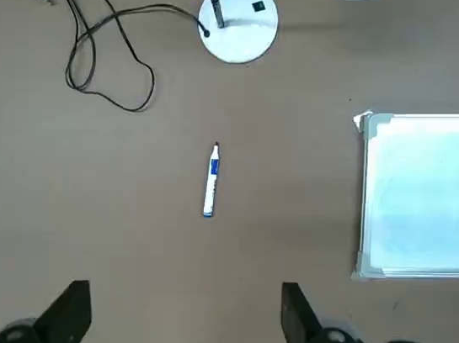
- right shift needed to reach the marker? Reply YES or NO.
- YES
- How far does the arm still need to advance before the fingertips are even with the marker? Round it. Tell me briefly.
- About 45 cm, forward only.
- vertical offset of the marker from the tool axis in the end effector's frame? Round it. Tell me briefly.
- The marker is 3 cm up.
